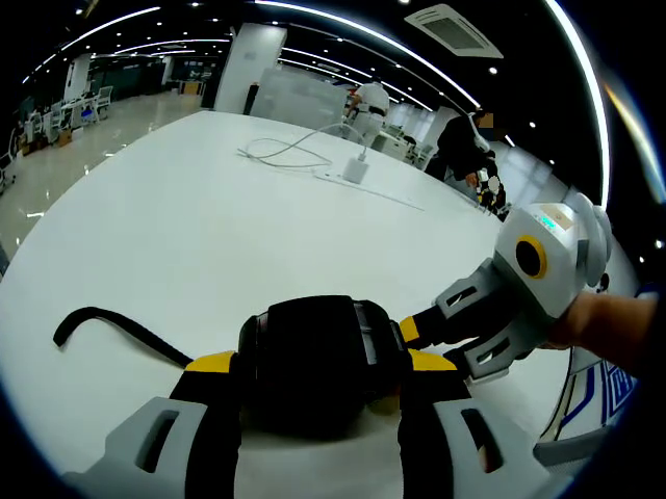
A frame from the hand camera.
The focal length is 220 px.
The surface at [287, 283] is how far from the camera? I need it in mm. 203 mm.
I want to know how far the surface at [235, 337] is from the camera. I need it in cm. 14.6 cm.
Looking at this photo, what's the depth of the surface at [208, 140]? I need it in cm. 41.9 cm.
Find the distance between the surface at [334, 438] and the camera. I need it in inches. 4.4 in.
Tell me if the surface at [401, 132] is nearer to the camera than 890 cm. Yep.
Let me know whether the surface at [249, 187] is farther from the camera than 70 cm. Nope.
